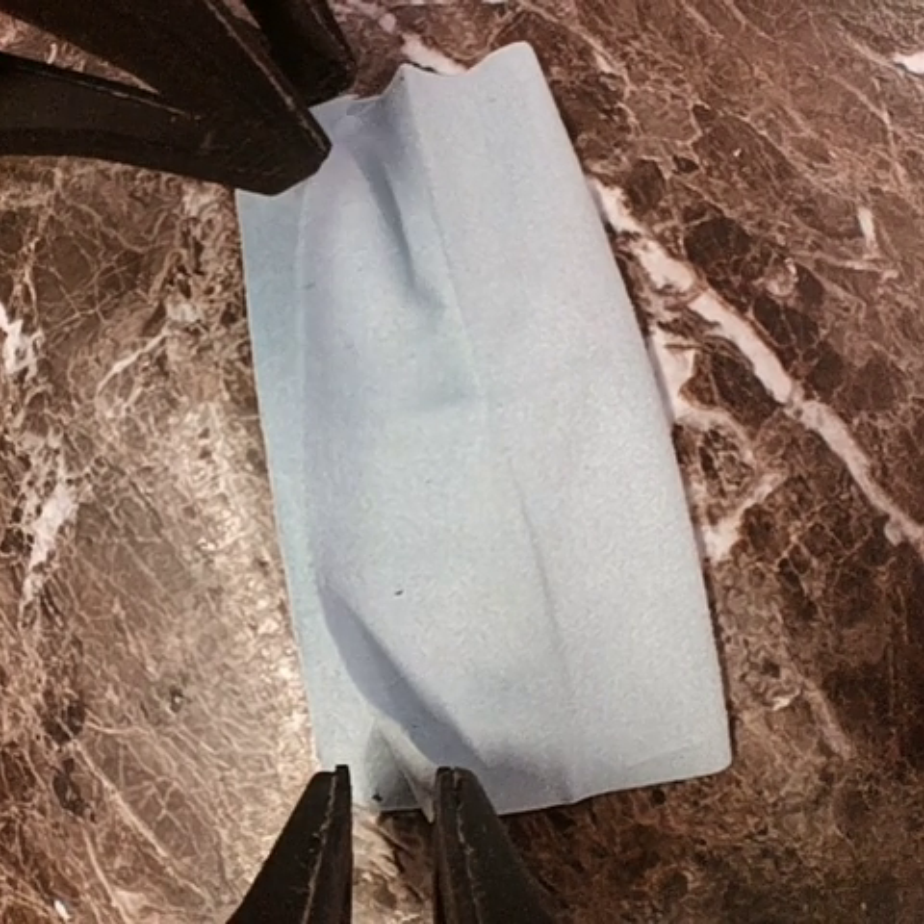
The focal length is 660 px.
**Question:** Does the pale blue cloth fit in 3 centimeters of space side to side?
**Answer:** no

